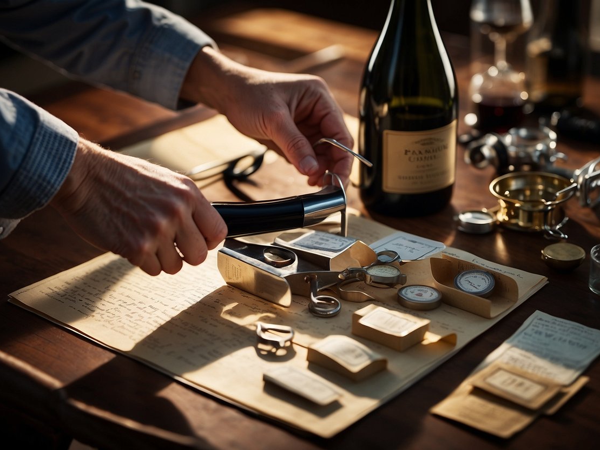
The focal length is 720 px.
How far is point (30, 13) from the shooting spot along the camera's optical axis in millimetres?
1245

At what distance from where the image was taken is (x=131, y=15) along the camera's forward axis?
1.22 meters

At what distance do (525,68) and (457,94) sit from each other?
26.5 inches

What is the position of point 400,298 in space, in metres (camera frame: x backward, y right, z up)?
(-0.80, 0.11, -0.08)

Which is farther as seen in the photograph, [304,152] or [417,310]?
[304,152]

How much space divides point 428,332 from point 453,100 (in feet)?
1.34

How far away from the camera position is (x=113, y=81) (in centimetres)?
128

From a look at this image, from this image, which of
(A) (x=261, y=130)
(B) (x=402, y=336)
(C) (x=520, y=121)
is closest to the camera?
(B) (x=402, y=336)

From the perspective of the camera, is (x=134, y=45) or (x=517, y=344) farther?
(x=134, y=45)

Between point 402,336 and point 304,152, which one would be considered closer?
point 402,336

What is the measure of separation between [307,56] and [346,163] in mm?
814

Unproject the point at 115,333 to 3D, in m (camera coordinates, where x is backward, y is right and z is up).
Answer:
(-0.77, -0.20, -0.12)

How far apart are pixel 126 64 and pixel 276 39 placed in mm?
762

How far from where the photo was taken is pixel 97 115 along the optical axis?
1.48m

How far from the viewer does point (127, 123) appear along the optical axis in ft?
4.70

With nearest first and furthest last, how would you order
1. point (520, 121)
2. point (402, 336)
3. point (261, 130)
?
point (402, 336), point (261, 130), point (520, 121)

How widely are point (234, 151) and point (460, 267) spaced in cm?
56

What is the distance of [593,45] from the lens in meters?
3.13

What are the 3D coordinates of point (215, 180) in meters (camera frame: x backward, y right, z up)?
(-1.18, -0.14, 0.07)

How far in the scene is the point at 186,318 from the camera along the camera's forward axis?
79 cm

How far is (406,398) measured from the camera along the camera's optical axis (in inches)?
25.7

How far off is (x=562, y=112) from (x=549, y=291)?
1.92ft

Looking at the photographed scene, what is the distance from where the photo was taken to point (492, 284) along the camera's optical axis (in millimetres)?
796
